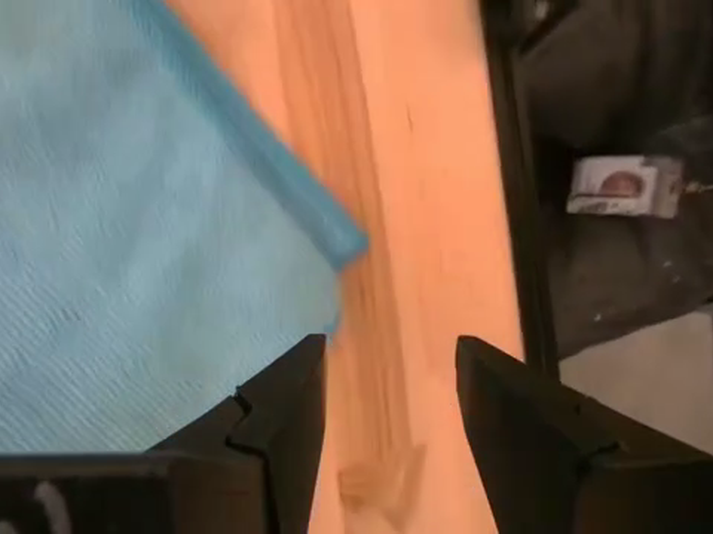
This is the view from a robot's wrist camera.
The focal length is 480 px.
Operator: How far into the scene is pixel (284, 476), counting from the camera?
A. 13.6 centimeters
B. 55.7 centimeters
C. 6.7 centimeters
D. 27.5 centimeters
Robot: C.
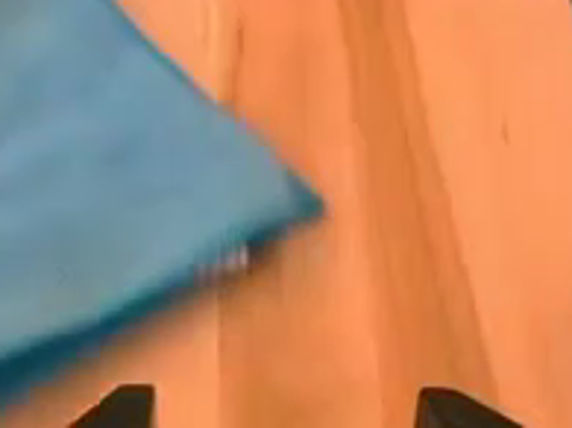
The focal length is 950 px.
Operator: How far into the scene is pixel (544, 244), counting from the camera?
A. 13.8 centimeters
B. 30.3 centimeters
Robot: B.
